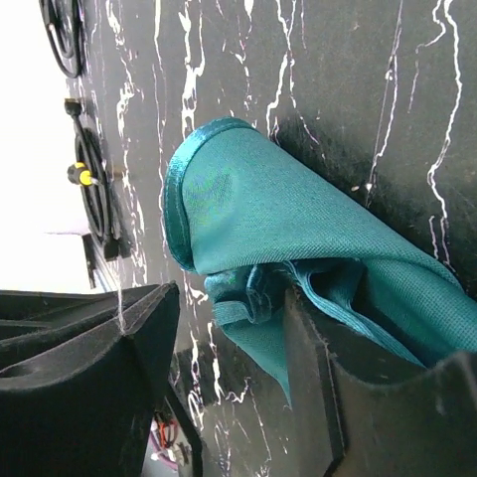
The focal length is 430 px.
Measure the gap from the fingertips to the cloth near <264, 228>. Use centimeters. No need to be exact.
4

